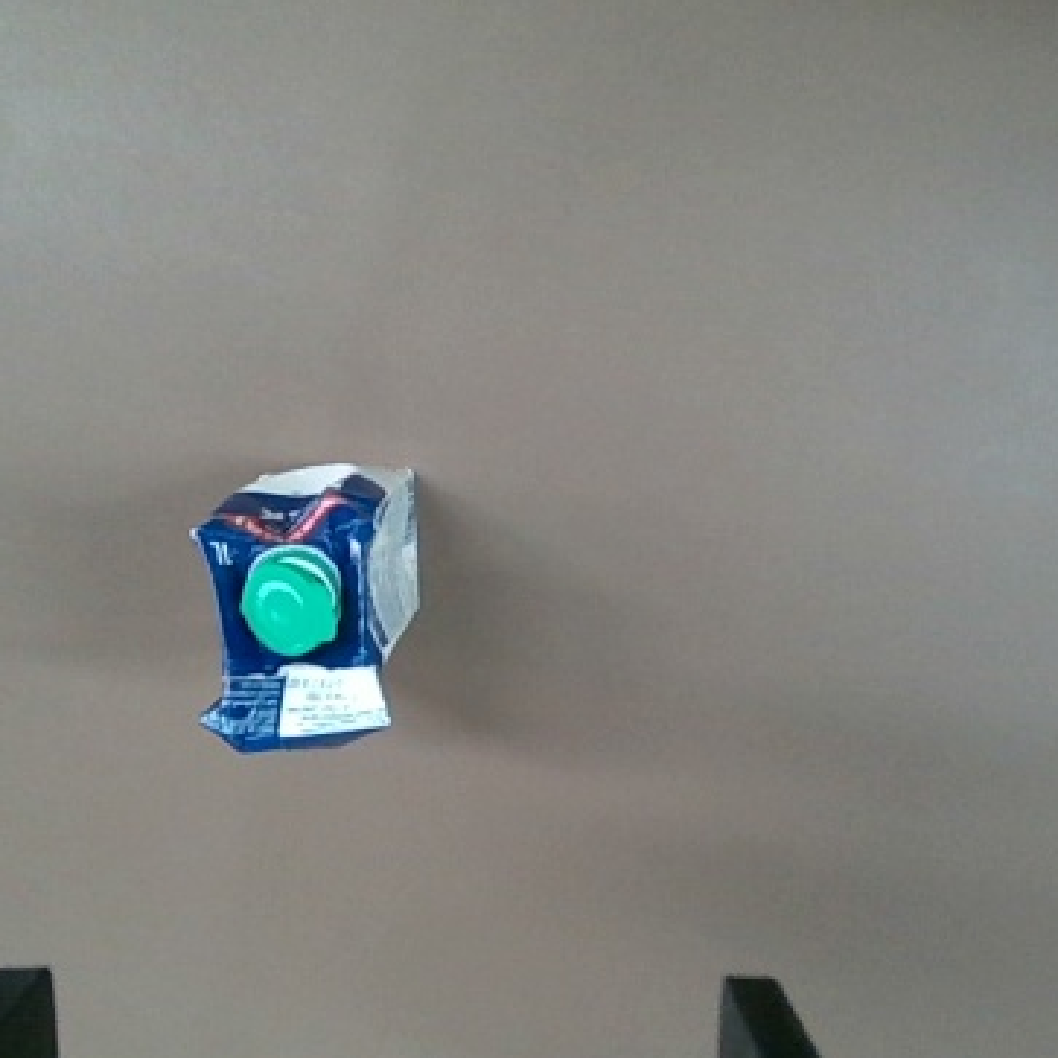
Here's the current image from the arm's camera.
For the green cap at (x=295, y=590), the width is 3.2 cm.
